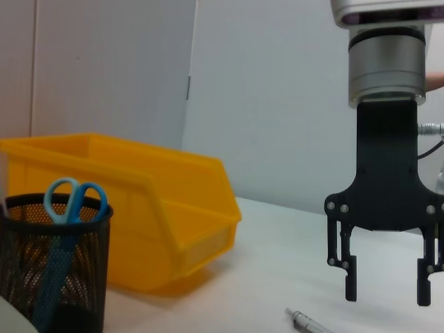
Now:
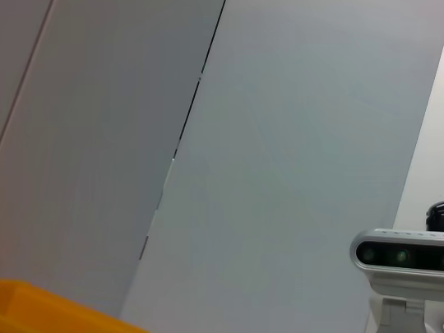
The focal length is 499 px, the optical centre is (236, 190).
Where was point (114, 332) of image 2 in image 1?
[185, 162]
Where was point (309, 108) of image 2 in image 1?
out of view
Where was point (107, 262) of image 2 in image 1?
[159, 105]
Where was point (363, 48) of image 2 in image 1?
out of view
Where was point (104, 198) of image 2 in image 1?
[143, 43]
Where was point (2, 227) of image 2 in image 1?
[62, 85]
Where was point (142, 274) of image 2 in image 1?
[193, 111]
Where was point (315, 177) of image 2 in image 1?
out of view
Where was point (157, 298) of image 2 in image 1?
[211, 131]
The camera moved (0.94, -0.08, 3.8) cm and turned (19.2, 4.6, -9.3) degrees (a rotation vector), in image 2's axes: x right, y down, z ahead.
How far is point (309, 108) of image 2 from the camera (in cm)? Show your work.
Match in image 1: out of view, so can't triangulate
Estimated depth ≈ 87.3 cm
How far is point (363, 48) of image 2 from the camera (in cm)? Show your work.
Match in image 1: out of view, so can't triangulate
Estimated depth ≈ 87.0 cm
